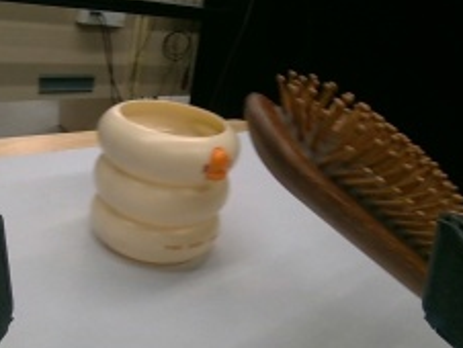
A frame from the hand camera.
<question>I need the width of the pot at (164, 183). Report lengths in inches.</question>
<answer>My estimate is 3.7 in.</answer>
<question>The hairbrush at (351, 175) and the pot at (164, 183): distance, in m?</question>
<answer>Roughly 0.132 m in a straight line.</answer>
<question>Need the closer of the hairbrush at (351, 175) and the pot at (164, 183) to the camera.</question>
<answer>It's the hairbrush.</answer>
